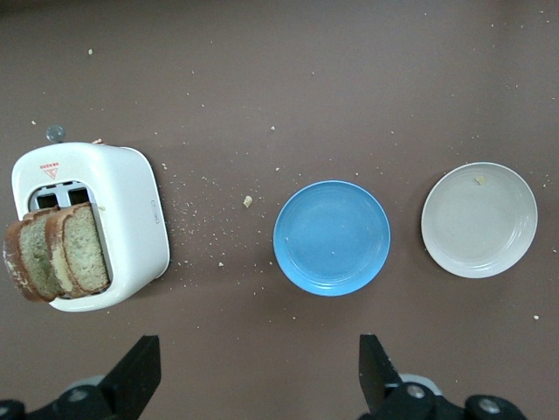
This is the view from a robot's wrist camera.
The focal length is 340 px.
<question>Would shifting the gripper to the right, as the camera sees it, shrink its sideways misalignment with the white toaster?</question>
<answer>no</answer>
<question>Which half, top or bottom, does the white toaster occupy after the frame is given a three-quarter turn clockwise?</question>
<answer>bottom</answer>
